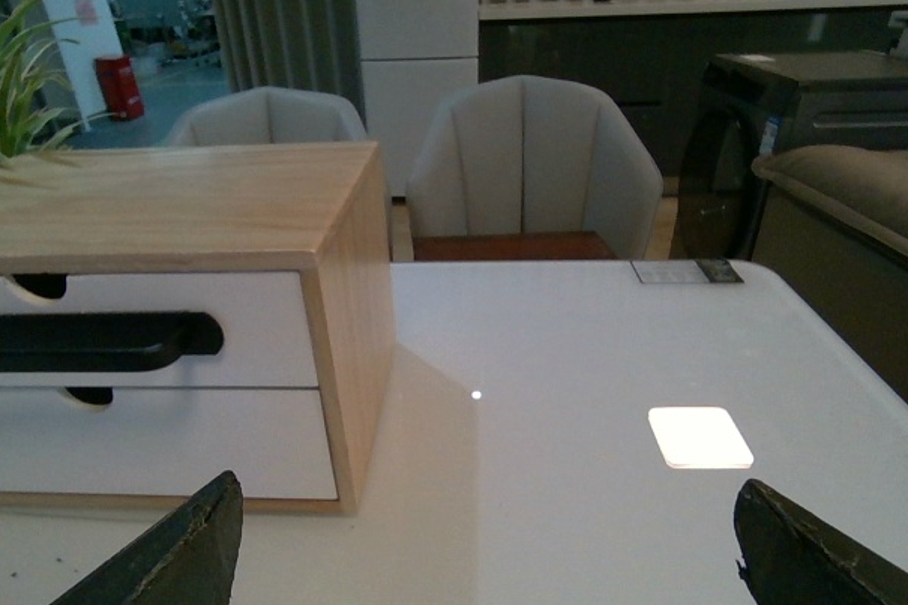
Straight-line range from the fingertips to the handle near column 50, row 341: 341 mm.
